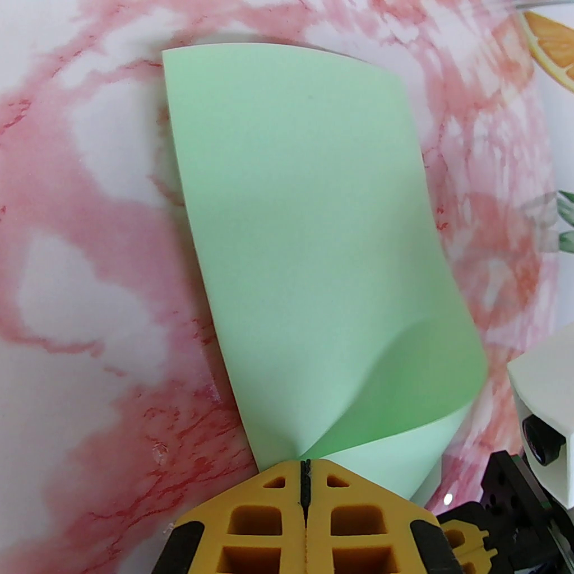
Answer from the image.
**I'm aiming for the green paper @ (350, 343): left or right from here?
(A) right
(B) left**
A

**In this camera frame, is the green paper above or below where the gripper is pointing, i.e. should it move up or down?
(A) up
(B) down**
A

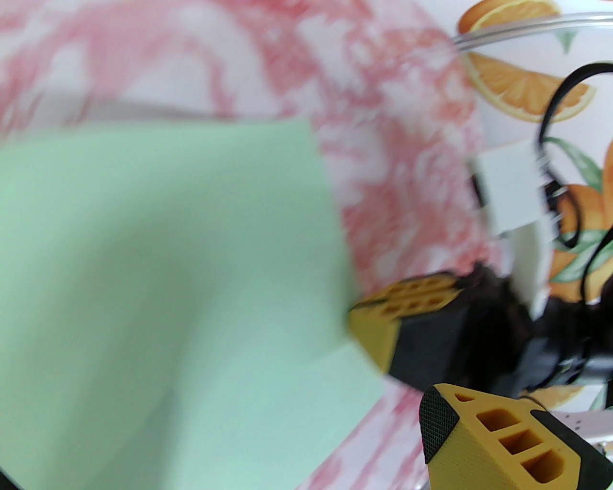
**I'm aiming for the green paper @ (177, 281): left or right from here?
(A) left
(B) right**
A

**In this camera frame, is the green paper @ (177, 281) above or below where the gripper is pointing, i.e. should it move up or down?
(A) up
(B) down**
A

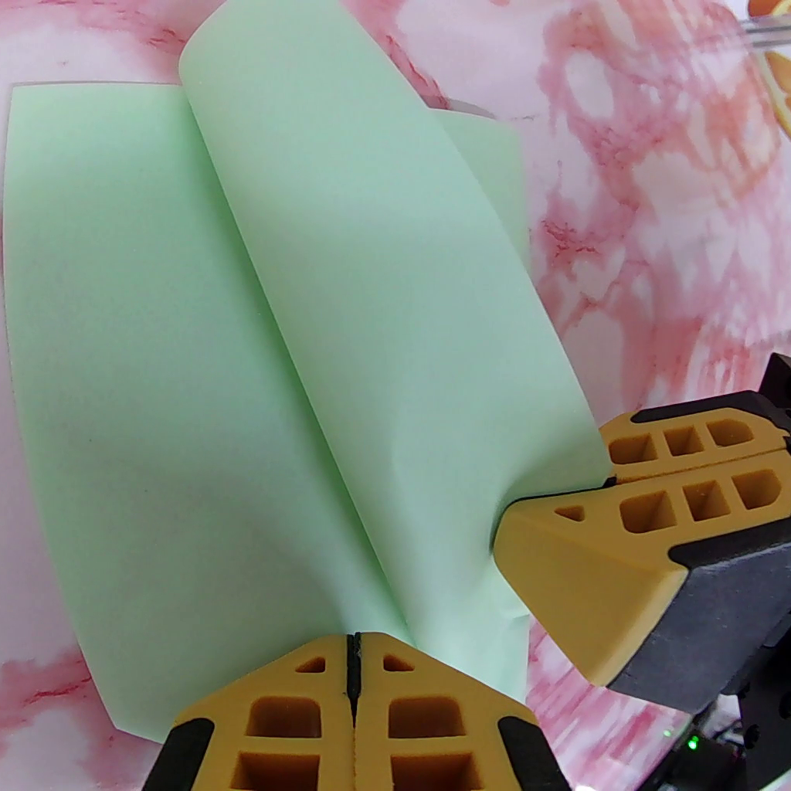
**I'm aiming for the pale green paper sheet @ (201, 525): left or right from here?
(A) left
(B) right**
A

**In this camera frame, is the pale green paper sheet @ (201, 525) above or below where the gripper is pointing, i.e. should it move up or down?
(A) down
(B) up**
B

